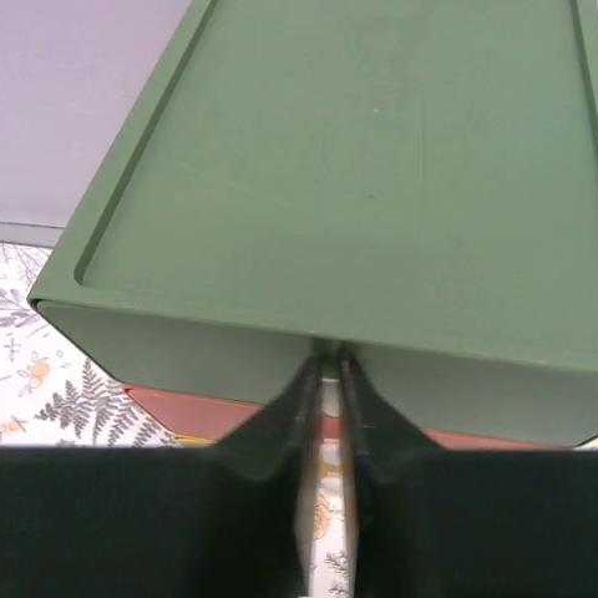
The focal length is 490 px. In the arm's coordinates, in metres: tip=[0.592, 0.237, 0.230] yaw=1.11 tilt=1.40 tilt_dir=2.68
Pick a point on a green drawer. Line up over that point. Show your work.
Green drawer: at (396, 177)
Where the gripper would land: (329, 367)
Gap right in the image ≈ 0.023 m
Gap up in the image ≈ 0.062 m
Image right, in the arm's axes = (cos(yaw), sin(yaw)) = (cos(1.11), sin(1.11)) = (0.445, 0.896)
Image up, in the arm's axes = (-sin(yaw), cos(yaw)) = (-0.896, 0.445)
Move = gap right × image right + gap up × image up = 0.023 × (0.445, 0.896) + 0.062 × (-0.896, 0.445) = (-0.045, 0.048) m
New position = tip + move = (0.592, 0.237) + (-0.045, 0.048) = (0.547, 0.285) m
Distance to move = √((-0.045)² + 0.048²) = 0.066 m
Already lined up (within 0.02 m)? 0.066 ≥ 0.02, so no
